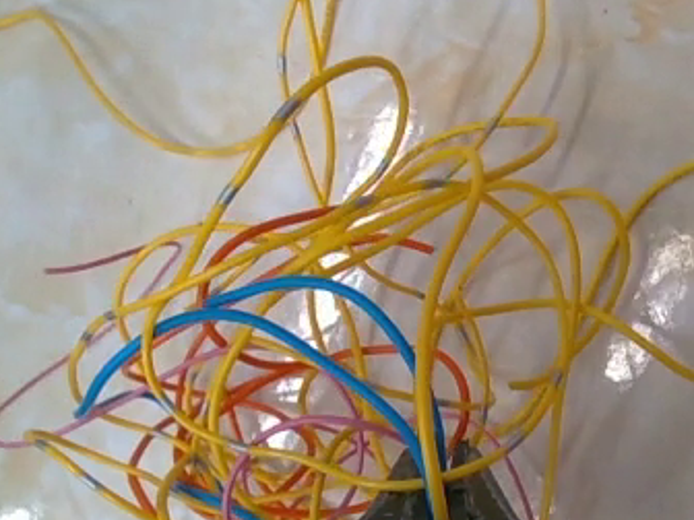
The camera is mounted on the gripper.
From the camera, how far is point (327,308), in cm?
20.2 centimetres.

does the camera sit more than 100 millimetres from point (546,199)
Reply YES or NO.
YES.

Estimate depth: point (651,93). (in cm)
16.8 centimetres.

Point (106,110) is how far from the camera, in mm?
239 millimetres.

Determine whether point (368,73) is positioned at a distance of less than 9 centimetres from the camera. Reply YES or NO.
NO.

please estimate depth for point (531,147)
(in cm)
18.0 centimetres.

